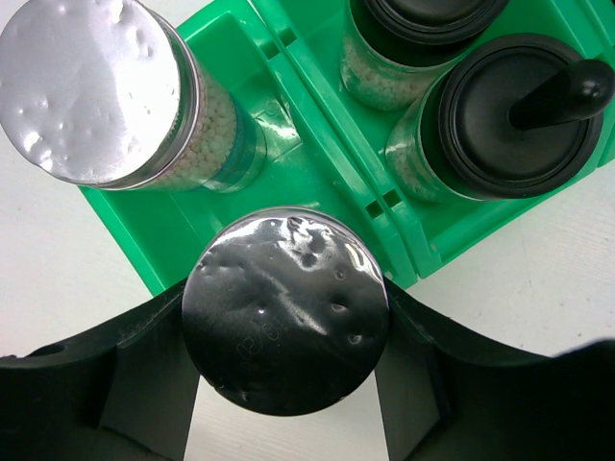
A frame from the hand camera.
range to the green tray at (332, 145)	0.18 m
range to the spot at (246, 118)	0.20 m
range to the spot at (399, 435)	0.10 m
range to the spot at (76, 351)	0.07 m
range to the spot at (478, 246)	0.25 m
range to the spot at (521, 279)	0.25 m
